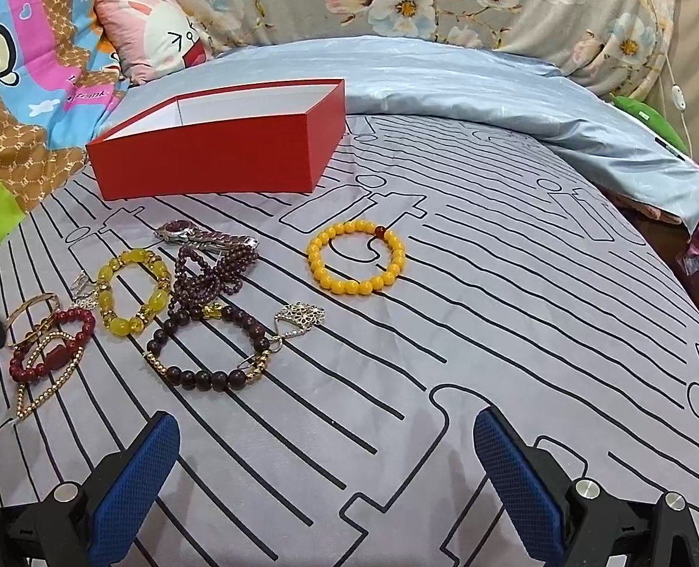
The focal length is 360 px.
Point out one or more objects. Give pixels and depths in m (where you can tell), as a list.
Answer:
- red bead bracelet [80, 323]
- open red box [221, 152]: 0.265 m
- yellow stone bracelet [132, 294]
- pale blue quilt [473, 90]: 0.530 m
- dark bead bracelet [208, 353]
- orange bead bracelet [356, 263]

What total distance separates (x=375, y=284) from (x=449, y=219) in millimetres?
93

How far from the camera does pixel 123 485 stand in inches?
2.53

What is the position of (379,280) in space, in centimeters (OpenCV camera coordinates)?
(1.6, -0.2, 19.8)

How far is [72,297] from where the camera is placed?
199 mm

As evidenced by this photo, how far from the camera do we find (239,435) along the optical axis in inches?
5.29

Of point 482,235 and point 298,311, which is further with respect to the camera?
point 482,235

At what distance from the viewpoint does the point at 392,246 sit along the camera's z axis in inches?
8.82

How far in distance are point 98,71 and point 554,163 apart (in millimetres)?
959

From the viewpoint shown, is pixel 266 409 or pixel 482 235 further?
pixel 482 235

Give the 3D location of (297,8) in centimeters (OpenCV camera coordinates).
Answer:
(-15.4, -92.6, 94.9)

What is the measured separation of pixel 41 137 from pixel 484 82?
0.806 meters

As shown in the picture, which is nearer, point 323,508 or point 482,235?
point 323,508

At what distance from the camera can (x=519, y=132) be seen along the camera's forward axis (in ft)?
1.541

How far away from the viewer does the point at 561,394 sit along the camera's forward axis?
0.144 m

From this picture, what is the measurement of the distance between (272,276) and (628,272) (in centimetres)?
25.1

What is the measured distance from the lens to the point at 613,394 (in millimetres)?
140

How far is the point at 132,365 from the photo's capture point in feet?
0.522
